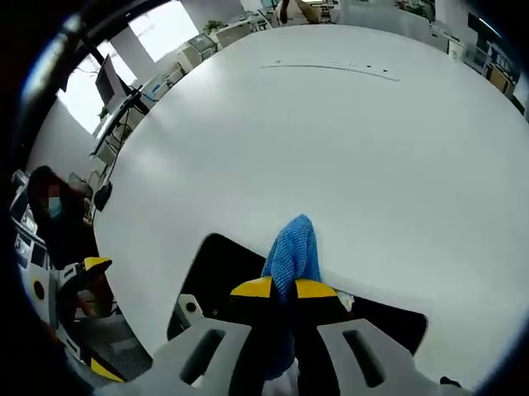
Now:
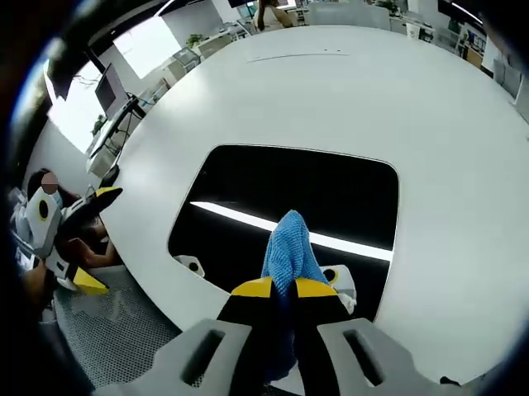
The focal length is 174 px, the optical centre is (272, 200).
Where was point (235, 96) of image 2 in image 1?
[243, 128]
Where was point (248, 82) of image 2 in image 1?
[263, 103]
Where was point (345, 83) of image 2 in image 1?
[402, 142]
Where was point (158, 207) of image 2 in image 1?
[150, 282]
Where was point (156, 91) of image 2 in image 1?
[170, 75]
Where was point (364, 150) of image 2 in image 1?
[404, 292]
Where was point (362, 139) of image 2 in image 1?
[408, 272]
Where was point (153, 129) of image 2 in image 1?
[146, 145]
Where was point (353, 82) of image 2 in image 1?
[411, 139]
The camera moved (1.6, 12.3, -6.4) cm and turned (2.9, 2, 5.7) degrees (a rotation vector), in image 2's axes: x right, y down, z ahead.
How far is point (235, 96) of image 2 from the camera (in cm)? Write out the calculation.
Same point in image 1: (243, 128)
Lens distortion: too large to triangulate
Estimated depth ~ 29.7 cm
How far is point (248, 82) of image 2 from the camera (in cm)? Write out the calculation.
Same point in image 1: (263, 103)
Lens distortion: too large to triangulate
Estimated depth ~ 31.6 cm
